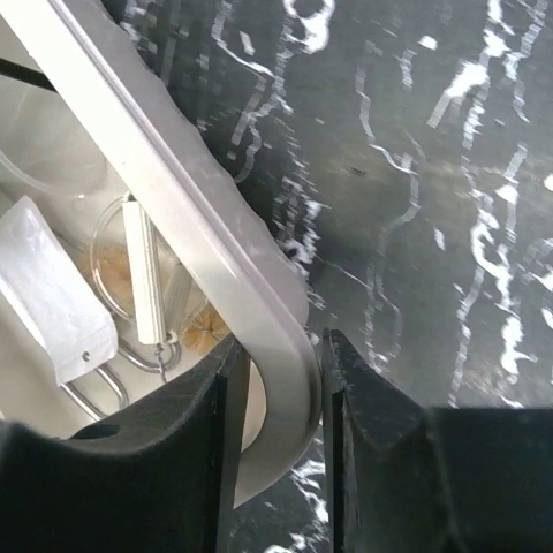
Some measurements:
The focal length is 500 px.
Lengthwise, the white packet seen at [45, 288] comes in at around 9.7 cm.
